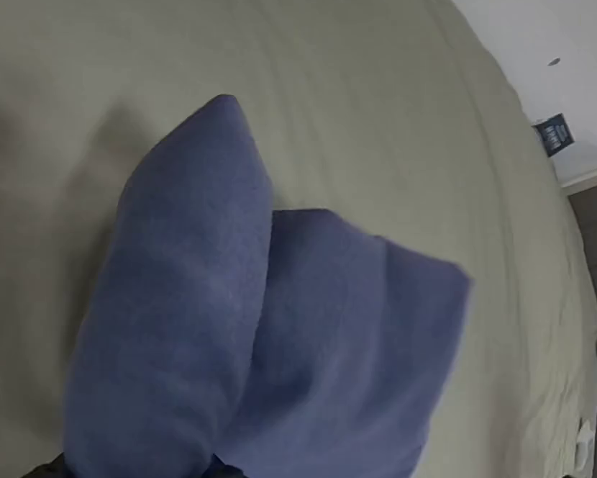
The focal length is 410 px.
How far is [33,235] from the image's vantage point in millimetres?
115

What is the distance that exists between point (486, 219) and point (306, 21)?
289mm

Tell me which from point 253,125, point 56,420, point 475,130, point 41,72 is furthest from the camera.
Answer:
point 475,130

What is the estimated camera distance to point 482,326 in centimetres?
37.1

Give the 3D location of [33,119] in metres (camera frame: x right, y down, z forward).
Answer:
(-0.094, -0.048, 0.124)

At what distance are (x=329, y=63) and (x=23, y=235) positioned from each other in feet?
0.813

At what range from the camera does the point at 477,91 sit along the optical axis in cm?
64.9

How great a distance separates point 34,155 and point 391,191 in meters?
0.235

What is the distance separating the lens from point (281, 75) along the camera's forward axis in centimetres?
24.3

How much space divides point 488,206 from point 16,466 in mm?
499

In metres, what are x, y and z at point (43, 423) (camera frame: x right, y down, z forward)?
(-0.077, 0.059, 0.101)

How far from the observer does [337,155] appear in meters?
0.257

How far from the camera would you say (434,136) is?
1.302 feet

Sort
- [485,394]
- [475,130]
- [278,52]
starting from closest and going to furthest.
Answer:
[278,52]
[485,394]
[475,130]

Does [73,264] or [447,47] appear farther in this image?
[447,47]

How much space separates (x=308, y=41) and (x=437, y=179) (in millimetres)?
167

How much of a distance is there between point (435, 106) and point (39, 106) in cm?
40.3

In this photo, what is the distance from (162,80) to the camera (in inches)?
6.86

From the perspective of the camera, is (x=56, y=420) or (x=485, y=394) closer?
(x=56, y=420)

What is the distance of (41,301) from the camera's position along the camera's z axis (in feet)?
0.365

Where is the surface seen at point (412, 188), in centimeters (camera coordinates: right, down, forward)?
(9.2, -3.9, 32.3)

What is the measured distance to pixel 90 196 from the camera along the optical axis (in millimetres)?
134

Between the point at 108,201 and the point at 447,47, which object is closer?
the point at 108,201
